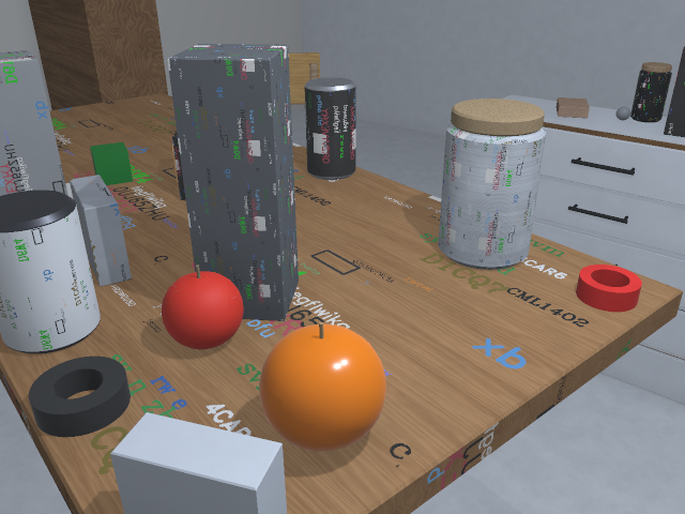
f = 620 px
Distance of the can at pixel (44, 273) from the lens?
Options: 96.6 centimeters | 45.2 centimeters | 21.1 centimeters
45.2 centimeters
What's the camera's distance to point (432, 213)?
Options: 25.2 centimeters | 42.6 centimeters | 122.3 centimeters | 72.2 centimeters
72.2 centimeters
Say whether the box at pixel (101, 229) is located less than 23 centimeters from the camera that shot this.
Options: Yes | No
No
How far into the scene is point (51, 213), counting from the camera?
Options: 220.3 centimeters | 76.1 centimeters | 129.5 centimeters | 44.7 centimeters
44.7 centimeters
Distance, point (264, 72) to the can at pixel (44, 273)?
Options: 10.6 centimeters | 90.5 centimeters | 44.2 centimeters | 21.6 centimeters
21.6 centimeters
